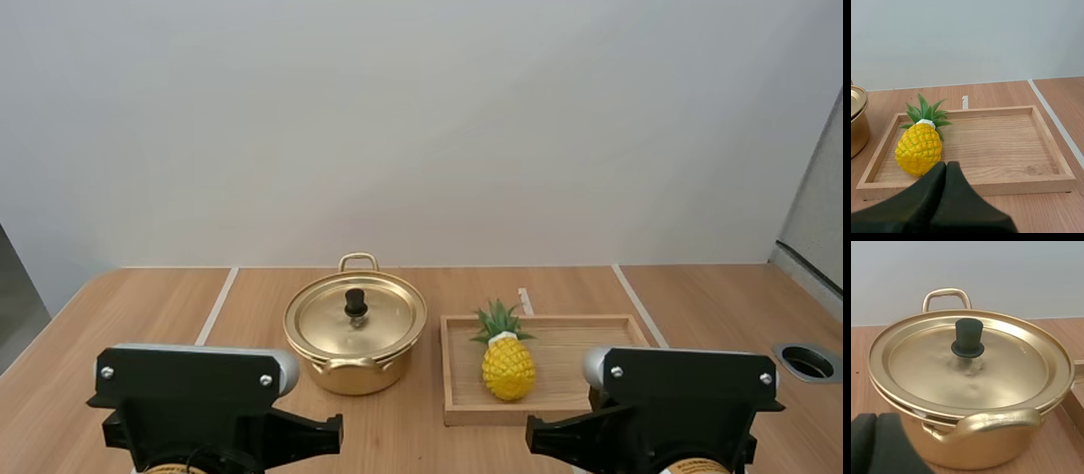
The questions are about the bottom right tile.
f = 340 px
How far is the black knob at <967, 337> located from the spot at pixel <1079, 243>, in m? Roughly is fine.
approximately 0.28 metres

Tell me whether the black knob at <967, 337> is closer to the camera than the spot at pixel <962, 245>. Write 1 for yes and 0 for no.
1

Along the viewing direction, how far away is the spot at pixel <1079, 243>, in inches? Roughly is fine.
approximately 19 inches

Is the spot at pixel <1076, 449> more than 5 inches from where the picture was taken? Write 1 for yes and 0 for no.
1

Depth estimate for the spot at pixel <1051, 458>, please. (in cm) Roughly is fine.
approximately 30 centimetres

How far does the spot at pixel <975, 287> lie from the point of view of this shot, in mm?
approximately 478 millimetres

